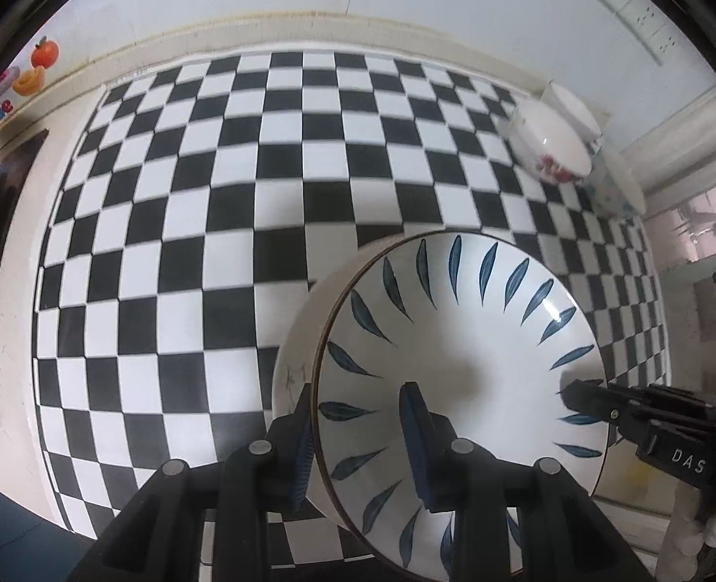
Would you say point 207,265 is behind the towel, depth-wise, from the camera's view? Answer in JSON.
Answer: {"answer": null}
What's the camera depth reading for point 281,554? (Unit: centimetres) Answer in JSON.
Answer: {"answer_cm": 14.9}
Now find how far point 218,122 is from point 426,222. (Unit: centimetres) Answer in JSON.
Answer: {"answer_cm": 21.7}
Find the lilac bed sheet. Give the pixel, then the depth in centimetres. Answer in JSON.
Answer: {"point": null, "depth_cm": null}
